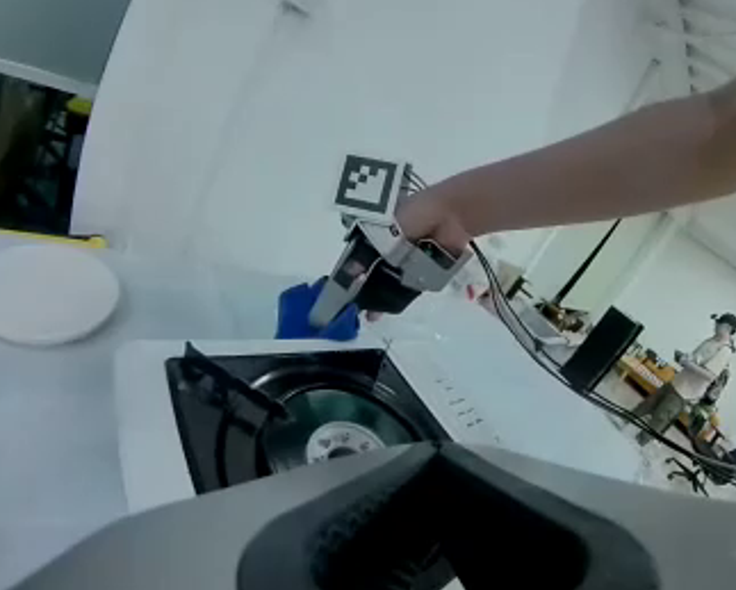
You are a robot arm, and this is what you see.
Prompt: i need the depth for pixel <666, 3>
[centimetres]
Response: 103.6 cm or so.

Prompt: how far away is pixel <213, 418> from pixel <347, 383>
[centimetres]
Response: Somewhere around 11.5 cm.

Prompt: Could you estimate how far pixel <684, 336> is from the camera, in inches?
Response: About 138.2 in from the camera.

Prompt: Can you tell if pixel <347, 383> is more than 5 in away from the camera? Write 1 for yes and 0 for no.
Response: 1

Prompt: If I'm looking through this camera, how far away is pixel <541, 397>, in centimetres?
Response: It's about 62.0 cm away.

